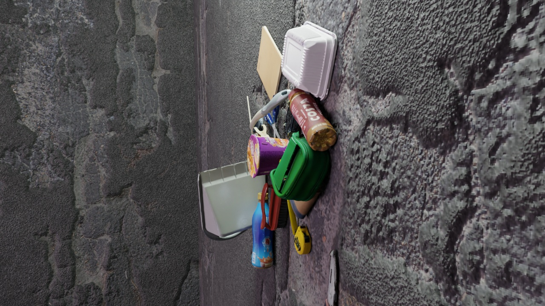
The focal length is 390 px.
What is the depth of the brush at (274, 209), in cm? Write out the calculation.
Edges: (271, 184), (271, 230)
Actual size parallel to the image plane ≈ 12.2 cm
Apparent size = 230 - 184 = 46 px
Depth = focal length * actual size / apparent size = 390 * 12.2 / 46 = 103.4 cm
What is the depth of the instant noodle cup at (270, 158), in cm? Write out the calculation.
Edges: (254, 134), (254, 177)
Actual size parallel to the image plane ≈ 11.2 cm
Apparent size = 177 - 134 = 43 px
Depth = focal length * actual size / apparent size = 390 * 11.2 / 43 = 101.6 cm
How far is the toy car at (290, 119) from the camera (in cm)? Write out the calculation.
Edges: (286, 101), (299, 131)
Actual size parallel to the image plane ≈ 7.8 cm
Apparent size = sqrt((299 - 286)^2 + (131 - 101)^2) = 33 px
Depth = focal length * actual size / apparent size = 390 * 7.8 / 33 = 92.2 cm
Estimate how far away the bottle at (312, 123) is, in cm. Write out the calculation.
Edges: (291, 91), (329, 148)
Actual size parallel to the image plane ≈ 14.4 cm
Apparent size = sqrt((329 - 291)^2 + (148 - 91)^2) = 69 px
Depth = focal length * actual size / apparent size = 390 * 14.4 / 69 = 81.4 cm
